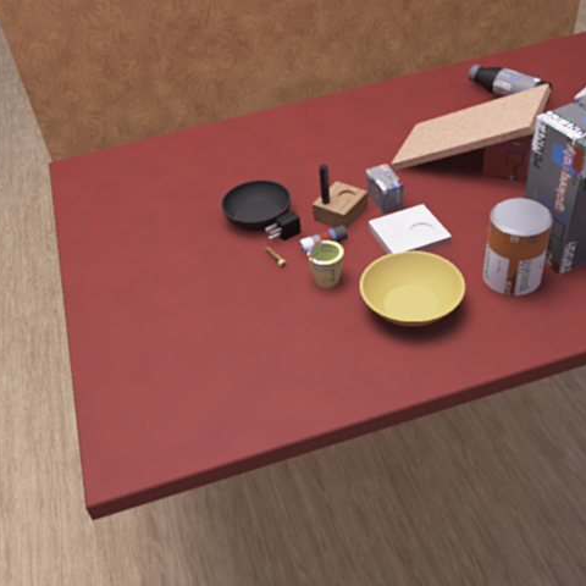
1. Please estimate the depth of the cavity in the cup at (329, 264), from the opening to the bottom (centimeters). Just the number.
4.5
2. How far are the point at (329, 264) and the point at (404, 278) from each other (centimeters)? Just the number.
10.9
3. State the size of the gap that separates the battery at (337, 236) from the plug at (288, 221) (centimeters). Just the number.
2.7
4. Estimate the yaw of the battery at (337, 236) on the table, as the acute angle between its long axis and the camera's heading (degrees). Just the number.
71
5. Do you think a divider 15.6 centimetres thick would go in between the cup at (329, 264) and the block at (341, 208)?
No.
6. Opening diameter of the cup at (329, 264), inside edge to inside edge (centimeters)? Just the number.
3.9
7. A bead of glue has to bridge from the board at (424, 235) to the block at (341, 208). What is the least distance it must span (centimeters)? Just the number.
2.8
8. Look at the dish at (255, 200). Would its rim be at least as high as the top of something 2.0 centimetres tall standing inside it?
Yes.
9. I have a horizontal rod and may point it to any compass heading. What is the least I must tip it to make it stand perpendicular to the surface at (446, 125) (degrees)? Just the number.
63
